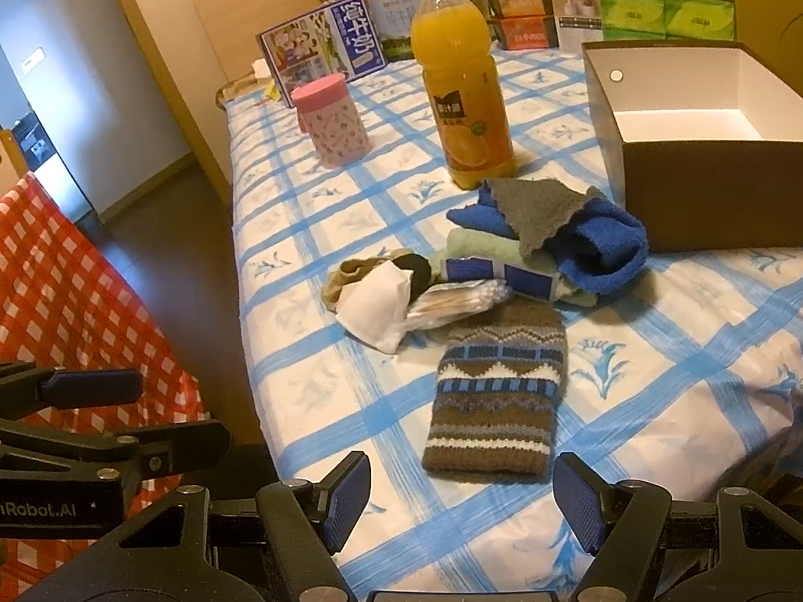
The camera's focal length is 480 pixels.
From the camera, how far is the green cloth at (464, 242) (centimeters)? 39.2
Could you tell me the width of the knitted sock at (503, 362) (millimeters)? 90
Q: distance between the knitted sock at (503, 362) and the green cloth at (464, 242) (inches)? 4.5
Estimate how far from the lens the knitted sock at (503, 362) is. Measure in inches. 13.6
